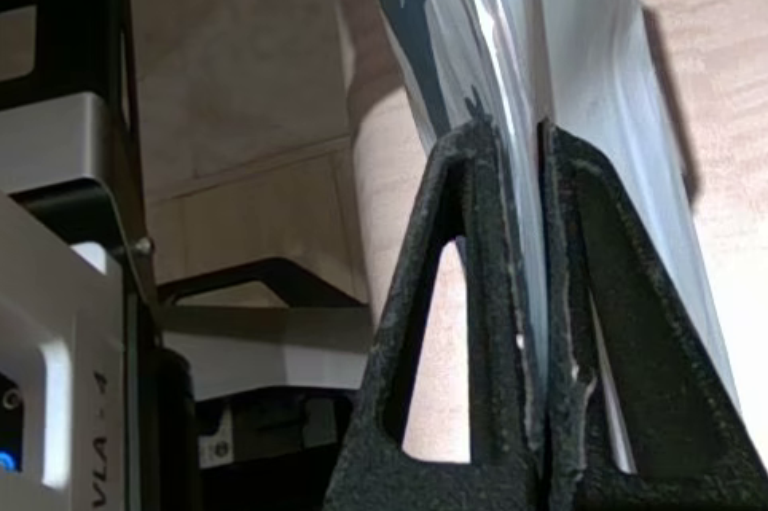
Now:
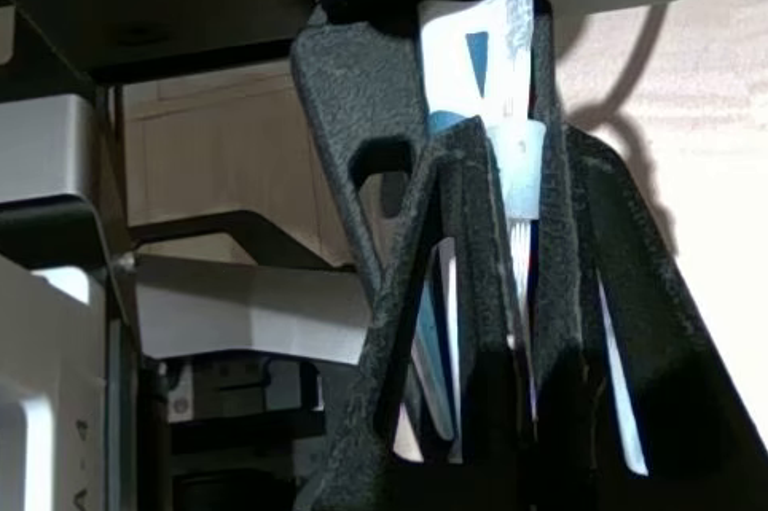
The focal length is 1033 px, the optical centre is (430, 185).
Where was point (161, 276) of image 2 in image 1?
[200, 323]
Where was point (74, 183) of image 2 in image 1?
[91, 169]
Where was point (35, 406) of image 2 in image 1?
[54, 353]
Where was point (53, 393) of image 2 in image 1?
[70, 341]
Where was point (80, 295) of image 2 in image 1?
[97, 263]
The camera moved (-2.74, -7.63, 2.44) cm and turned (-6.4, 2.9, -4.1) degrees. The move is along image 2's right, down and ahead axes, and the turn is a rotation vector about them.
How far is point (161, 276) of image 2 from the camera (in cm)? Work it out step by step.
In image 1: (200, 323)
Lens distortion: small
With the camera's turn undone = (200, 323) rotated by (6.4, -2.9, 4.1) degrees = (141, 189)
Disparity in y = 189 - 276 = -87 px
Pixels from centre = 189 - 185 = 4 px
Depth = (focal length * move down - pixels from centre * move ahead) / disparity = (1033 * (-7.63) - 4 * 2.44) / (-87) = (-7881.79 - 9.76) / (-87) = -7891.55 / (-87) = 90.7 cm
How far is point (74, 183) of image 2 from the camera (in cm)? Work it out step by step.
In image 1: (91, 169)
Lens distortion: small
With the camera's turn undone = (91, 169) rotated by (6.4, -2.9, 4.1) degrees = (35, 25)
Disparity in y = 25 - 183 = -158 px
Pixels from centre = 25 - 185 = -160 px
Depth = (focal length * move down - pixels from centre * move ahead) / disparity = (1033 * (-7.63) - (-160) * 2.44) / (-158) = (-7881.79 - (-390.4)) / (-158) = -7491.39 / (-158) = 47.4 cm
